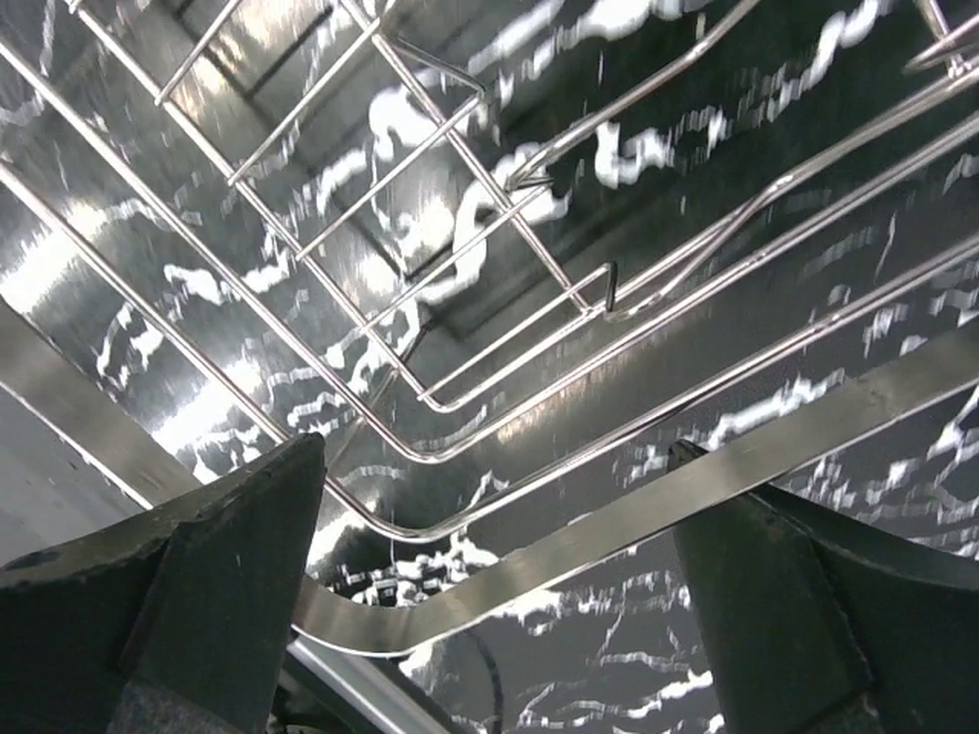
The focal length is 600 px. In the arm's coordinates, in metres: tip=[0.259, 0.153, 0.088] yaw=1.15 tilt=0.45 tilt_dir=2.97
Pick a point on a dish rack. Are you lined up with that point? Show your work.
Dish rack: at (647, 302)
Going straight down, the gripper lands at: (517, 334)
Gap right in the image ≈ 0.046 m
Gap up in the image ≈ 0.014 m
Image right, in the arm's axes = (cos(yaw), sin(yaw)) = (cos(1.15), sin(1.15)) = (0.408, 0.913)
Image up, in the arm's axes = (-sin(yaw), cos(yaw)) = (-0.913, 0.408)
Move = gap right × image right + gap up × image up = 0.046 × (0.408, 0.913) + 0.014 × (-0.913, 0.408) = (0.006, 0.048) m
Target = tip + move = (0.259, 0.153) + (0.006, 0.048) = (0.265, 0.201) m
Length of the move = √(0.006² + 0.048²) = 0.048 m
Lined up (within 0.02 m)? 0.048 ≥ 0.02, so no
